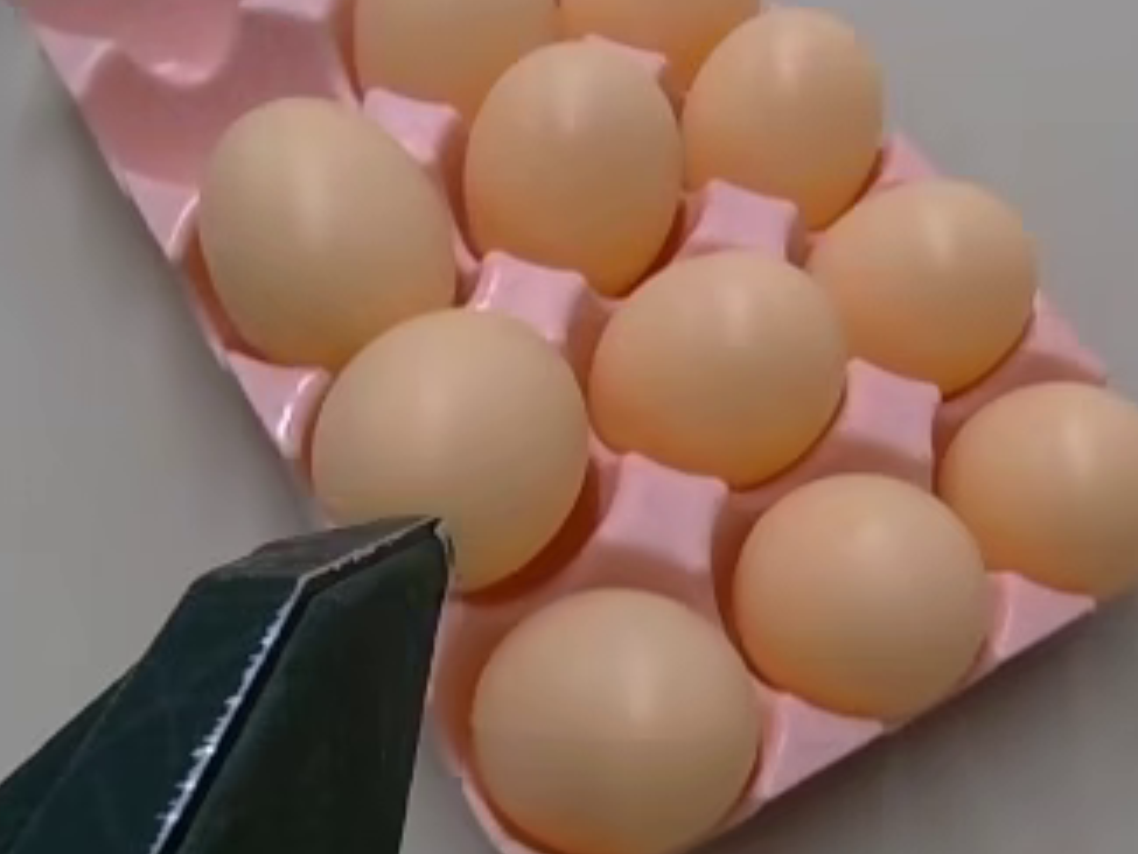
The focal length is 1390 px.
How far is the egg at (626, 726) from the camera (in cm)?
19.1
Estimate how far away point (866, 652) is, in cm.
20.4
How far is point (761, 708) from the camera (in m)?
0.20
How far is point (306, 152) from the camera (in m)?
0.23
